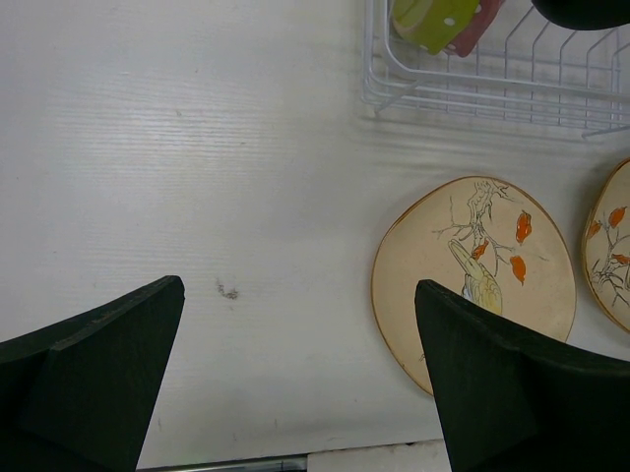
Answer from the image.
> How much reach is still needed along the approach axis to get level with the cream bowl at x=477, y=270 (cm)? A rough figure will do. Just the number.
13
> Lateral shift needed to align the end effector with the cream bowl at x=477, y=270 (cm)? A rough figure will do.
16 right
